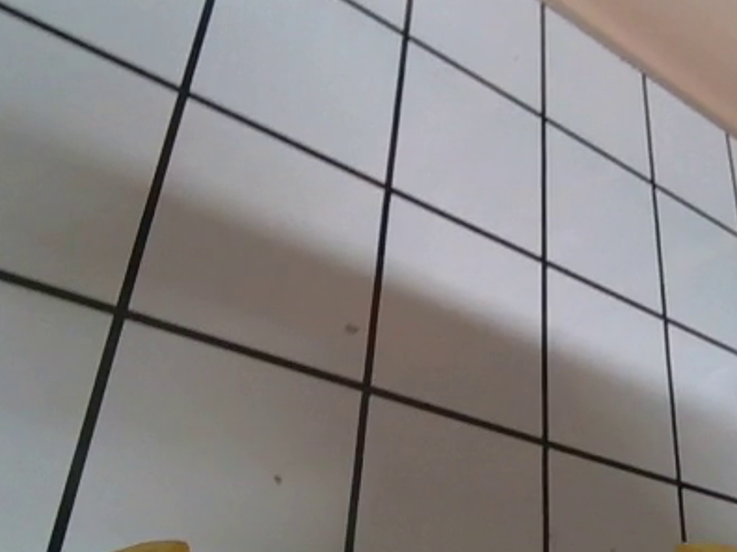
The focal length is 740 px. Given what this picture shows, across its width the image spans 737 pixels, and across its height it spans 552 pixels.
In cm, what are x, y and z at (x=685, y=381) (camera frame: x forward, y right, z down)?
(41.9, 18.7, 6.2)

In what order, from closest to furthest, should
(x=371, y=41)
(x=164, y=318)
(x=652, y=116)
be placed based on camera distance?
(x=164, y=318) → (x=371, y=41) → (x=652, y=116)

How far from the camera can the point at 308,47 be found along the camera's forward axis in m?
0.354

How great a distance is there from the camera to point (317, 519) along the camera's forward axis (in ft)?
0.875

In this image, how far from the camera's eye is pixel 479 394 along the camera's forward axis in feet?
1.084

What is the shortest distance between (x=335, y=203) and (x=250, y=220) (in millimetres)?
44

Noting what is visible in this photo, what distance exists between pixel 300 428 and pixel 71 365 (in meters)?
0.083

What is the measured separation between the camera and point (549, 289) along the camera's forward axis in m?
0.384

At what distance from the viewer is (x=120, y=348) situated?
0.254 m

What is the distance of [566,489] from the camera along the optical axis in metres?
0.337

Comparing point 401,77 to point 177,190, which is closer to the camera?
point 177,190

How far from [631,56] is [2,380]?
0.470 m

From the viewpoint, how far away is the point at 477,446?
12.56 inches

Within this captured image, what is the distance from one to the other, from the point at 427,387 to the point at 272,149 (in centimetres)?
12.2

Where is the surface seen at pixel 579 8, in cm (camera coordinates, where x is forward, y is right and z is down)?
(51.5, 14.9, -18.8)

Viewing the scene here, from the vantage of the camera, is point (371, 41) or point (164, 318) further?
point (371, 41)

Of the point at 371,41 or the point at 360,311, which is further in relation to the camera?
the point at 371,41

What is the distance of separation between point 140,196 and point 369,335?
10.5 centimetres

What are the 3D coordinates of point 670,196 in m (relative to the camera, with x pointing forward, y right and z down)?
(0.486, 0.204, -0.054)

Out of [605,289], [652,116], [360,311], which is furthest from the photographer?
[652,116]

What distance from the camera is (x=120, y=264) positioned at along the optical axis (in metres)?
0.265

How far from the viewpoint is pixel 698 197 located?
507 mm

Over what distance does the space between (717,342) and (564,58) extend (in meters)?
0.208
